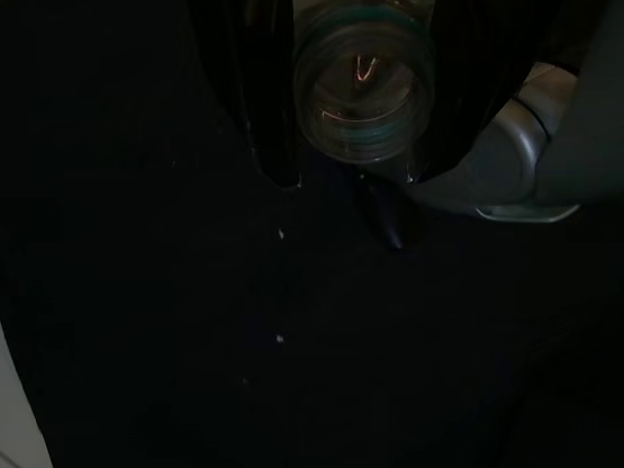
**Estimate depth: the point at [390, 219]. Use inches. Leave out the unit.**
25.6

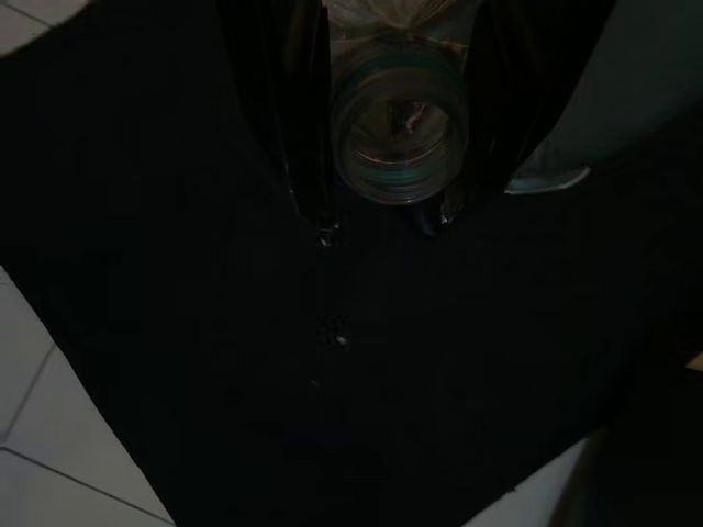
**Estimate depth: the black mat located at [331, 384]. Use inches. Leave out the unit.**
25.7

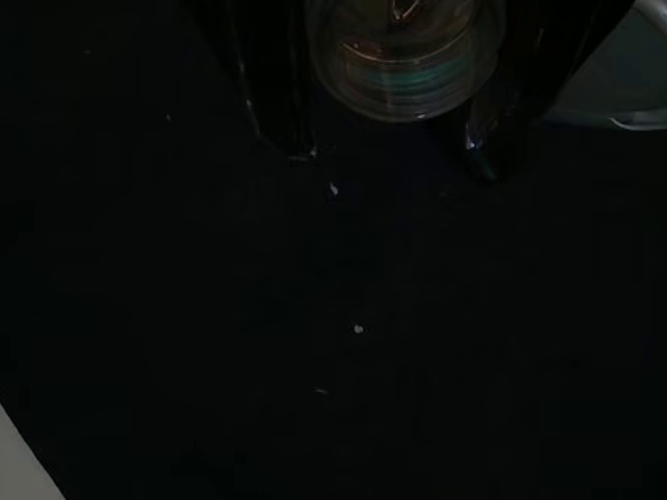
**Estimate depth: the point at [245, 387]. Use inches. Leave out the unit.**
26.2

